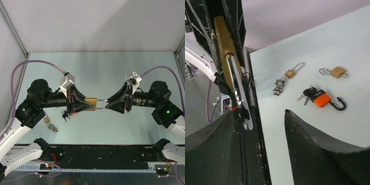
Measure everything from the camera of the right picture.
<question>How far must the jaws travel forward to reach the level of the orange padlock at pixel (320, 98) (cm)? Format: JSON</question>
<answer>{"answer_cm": 21}</answer>
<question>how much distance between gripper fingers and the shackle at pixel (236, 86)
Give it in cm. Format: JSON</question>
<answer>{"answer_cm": 4}</answer>
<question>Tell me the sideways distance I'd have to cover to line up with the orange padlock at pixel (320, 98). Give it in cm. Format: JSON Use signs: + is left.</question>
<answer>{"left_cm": -17}</answer>
